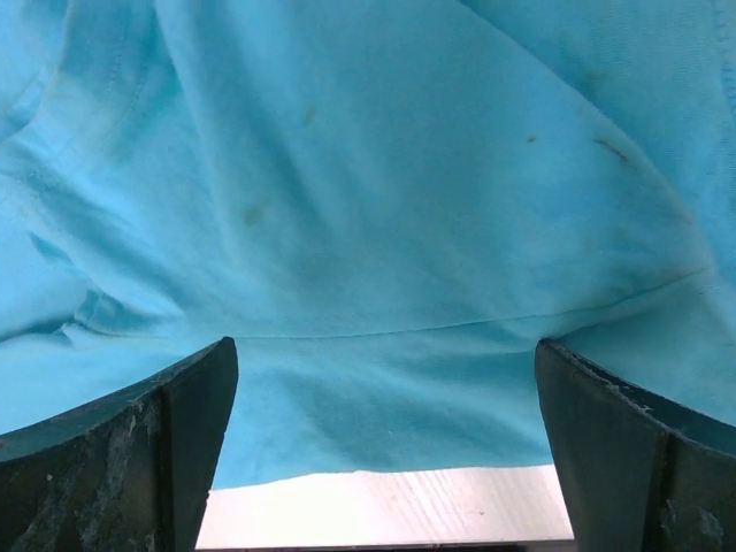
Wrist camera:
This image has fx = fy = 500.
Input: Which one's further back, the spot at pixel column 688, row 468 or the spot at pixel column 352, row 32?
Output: the spot at pixel column 352, row 32
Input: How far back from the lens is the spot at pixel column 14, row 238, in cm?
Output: 20.3 cm
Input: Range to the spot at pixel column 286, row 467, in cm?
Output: 22.4 cm
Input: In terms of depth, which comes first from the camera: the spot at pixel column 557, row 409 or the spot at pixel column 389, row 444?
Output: the spot at pixel column 557, row 409
